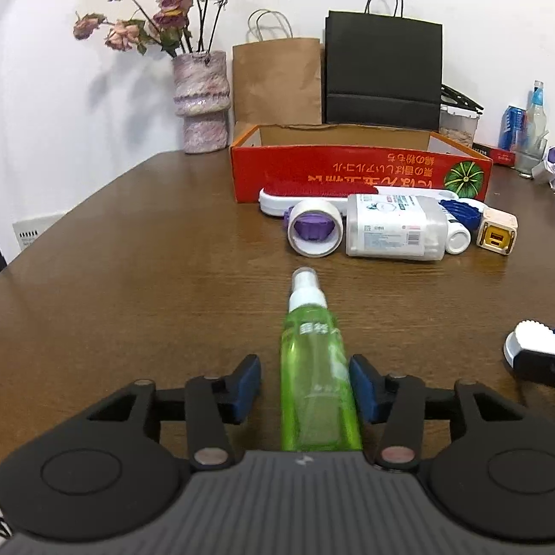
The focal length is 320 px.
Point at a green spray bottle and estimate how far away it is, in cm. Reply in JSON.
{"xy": [318, 403], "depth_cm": 11.8}
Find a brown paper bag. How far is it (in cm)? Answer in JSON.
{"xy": [277, 76], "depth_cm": 60.1}
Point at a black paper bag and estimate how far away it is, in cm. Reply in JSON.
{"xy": [382, 62], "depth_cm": 53.9}
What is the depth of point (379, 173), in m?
0.350
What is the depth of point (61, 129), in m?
0.680
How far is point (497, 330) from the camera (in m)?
0.192
